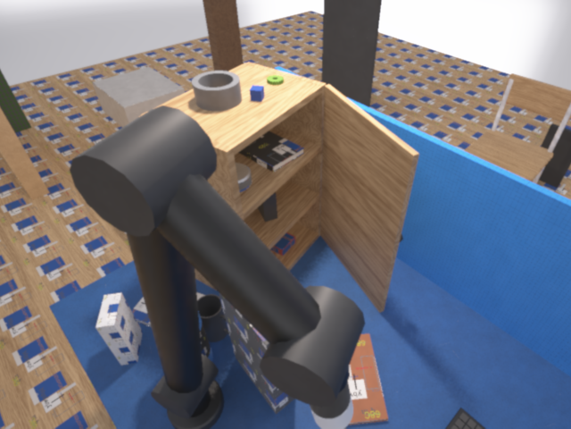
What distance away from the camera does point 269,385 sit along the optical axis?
0.814 metres

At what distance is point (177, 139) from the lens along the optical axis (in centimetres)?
38.7

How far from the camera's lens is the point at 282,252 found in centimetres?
122.0

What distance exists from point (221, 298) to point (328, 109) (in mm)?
525

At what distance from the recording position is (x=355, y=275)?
45.19 inches

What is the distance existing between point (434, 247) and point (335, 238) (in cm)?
29.9

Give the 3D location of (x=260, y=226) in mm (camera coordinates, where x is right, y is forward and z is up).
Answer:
(-69, 1088, -34)

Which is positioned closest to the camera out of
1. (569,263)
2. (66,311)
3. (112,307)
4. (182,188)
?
(182,188)

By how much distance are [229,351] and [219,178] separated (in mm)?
476

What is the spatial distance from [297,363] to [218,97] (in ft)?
2.043

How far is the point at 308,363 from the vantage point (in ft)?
1.302

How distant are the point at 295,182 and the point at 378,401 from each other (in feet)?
2.153

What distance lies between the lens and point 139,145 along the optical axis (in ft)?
1.199

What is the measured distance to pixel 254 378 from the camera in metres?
0.916

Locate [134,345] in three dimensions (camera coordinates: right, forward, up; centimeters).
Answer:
(-37.4, 100.6, -32.6)

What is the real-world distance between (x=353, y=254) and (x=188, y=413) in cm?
57.7

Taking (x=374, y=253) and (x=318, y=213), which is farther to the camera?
(x=318, y=213)

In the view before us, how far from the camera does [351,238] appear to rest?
3.588 ft

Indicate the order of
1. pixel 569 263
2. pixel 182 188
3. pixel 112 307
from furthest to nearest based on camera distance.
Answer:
pixel 112 307 > pixel 569 263 > pixel 182 188

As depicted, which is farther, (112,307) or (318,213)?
(318,213)

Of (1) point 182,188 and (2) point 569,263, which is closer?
(1) point 182,188

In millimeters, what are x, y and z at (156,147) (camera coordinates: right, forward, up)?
(-118, 371, 62)

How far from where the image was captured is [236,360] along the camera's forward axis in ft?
3.283
